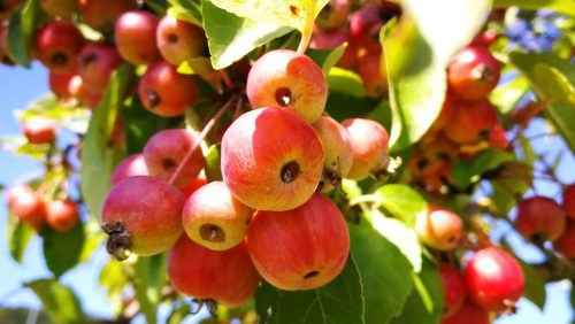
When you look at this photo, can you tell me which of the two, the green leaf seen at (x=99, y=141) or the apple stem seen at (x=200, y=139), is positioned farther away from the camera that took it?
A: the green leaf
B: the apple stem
A: the green leaf

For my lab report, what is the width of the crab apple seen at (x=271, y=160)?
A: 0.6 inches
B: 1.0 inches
B: 1.0 inches

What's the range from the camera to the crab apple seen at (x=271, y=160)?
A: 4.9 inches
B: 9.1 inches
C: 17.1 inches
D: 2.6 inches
B: 9.1 inches

